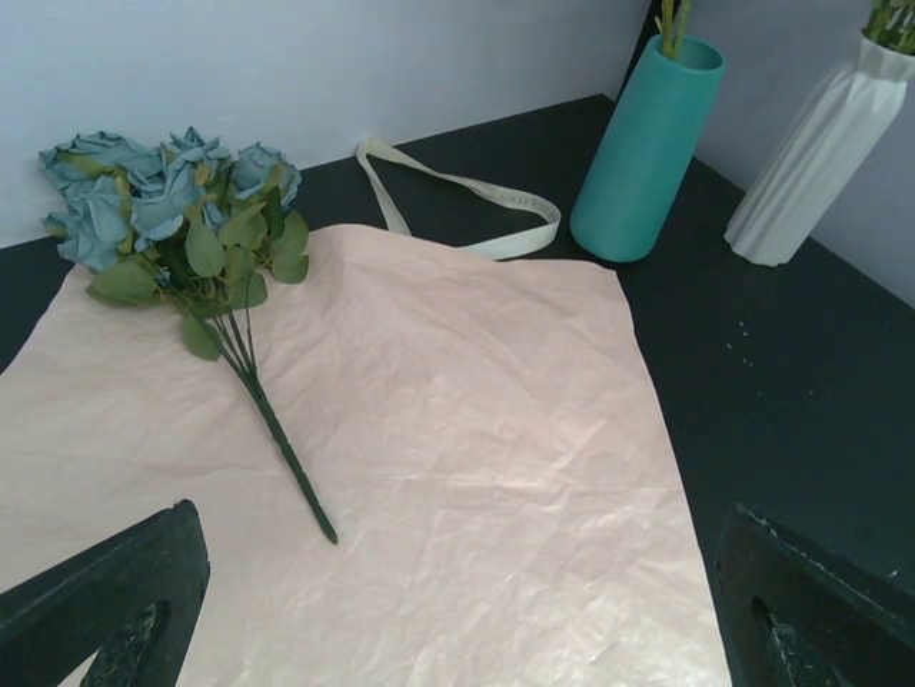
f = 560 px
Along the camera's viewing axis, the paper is 18.6 inches out.
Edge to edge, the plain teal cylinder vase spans 3.4 inches.
